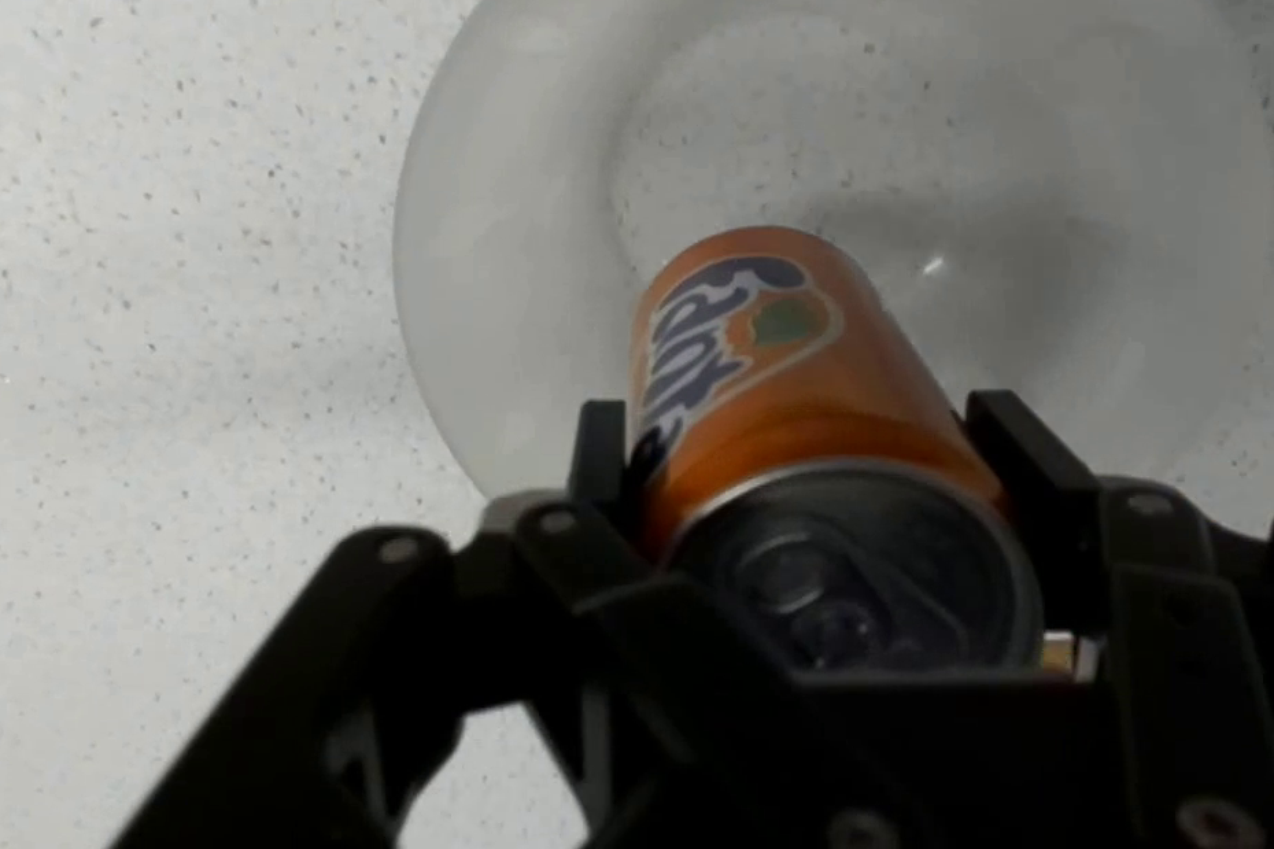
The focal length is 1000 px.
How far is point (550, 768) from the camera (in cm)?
43.1
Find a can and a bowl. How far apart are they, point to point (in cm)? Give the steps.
Can: pixel (783, 371), depth ≈ 14.8 cm
Bowl: pixel (509, 177), depth ≈ 24.2 cm
Gap in the image plane ≈ 6.7 cm
Depth gap = 24.2 − 14.8 = 9.4 cm
Straight-line distance = √(gap in the image plane² + depth gap²) = √(6.7² + 9.4²) = 11.5 cm
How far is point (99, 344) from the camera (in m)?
0.35
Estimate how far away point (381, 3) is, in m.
0.30
